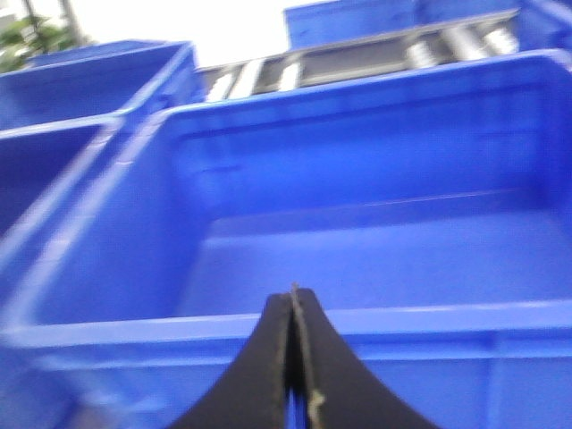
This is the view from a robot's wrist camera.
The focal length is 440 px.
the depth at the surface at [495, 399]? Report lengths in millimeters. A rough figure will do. 247 mm
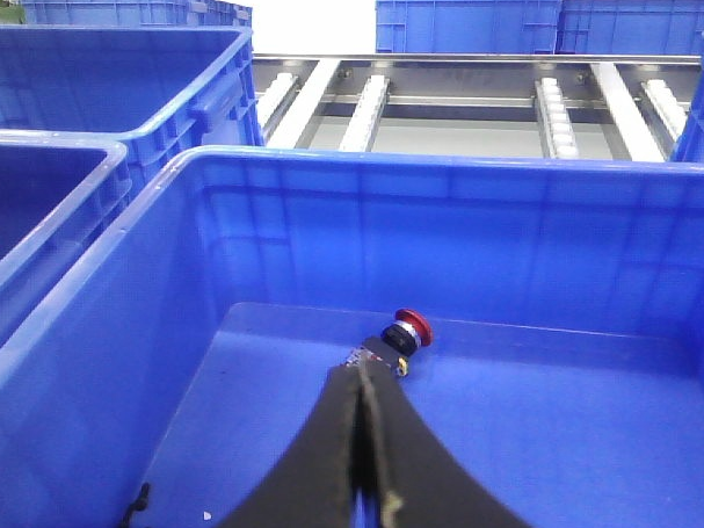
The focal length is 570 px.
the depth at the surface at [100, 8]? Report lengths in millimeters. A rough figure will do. 1484 mm
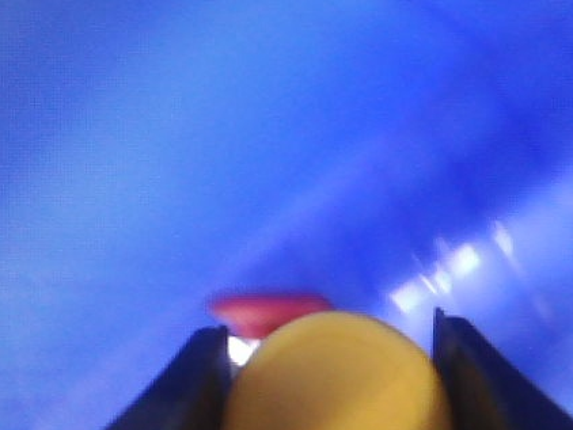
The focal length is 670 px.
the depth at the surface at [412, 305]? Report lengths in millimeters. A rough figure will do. 203 mm
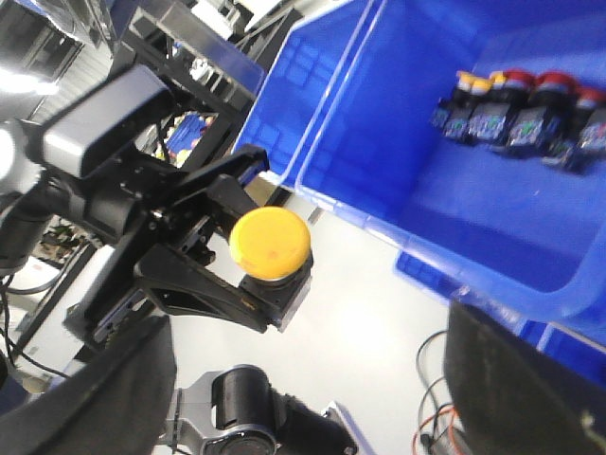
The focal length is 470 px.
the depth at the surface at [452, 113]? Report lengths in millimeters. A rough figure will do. 594 mm
